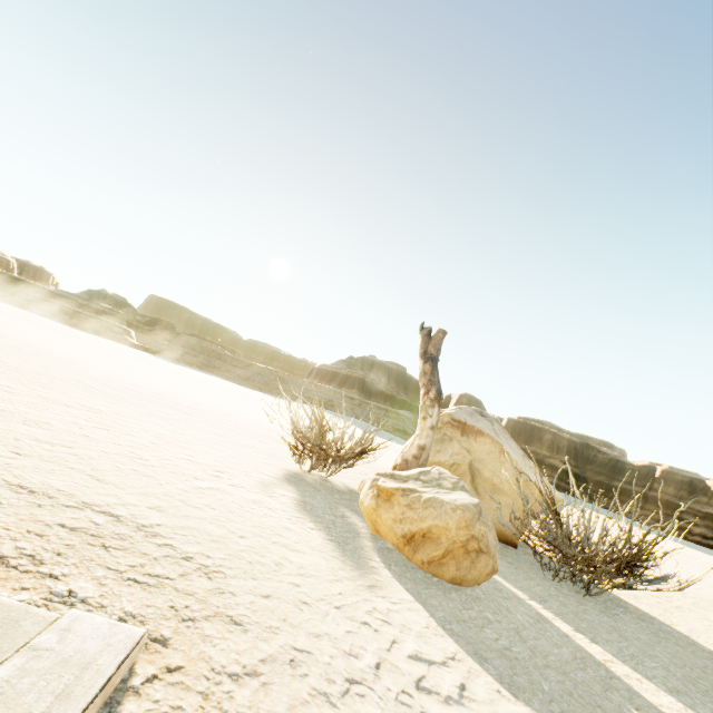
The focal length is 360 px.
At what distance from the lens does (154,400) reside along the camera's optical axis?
6629 mm

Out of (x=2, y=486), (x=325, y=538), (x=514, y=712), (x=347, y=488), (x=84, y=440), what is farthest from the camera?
(x=347, y=488)

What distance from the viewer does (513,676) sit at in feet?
5.16

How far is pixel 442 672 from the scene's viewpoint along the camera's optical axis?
143 centimetres

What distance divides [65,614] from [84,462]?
163 centimetres

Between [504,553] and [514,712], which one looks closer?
[514,712]

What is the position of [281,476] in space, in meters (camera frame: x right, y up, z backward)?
(-0.84, -1.34, -3.98)

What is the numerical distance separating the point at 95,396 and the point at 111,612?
473cm

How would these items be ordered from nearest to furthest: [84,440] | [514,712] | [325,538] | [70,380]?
[514,712] < [325,538] < [84,440] < [70,380]

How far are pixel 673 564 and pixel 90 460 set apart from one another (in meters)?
15.8

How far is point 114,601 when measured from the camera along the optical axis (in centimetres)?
118

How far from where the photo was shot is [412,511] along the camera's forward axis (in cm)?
264

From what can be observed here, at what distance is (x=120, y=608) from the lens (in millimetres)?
1160

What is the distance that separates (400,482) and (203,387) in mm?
18449

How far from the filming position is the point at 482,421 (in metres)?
5.20

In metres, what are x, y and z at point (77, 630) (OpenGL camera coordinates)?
(-0.74, -0.73, -0.95)

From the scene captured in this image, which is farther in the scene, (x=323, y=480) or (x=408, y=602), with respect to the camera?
(x=323, y=480)

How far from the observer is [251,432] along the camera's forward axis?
22.6 ft

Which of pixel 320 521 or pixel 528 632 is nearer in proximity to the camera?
pixel 528 632

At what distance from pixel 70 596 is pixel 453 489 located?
7.70 feet

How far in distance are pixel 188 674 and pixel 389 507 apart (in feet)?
6.40

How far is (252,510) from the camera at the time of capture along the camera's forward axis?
2.53 m

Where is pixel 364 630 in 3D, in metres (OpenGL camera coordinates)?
(0.04, -1.18, -1.53)
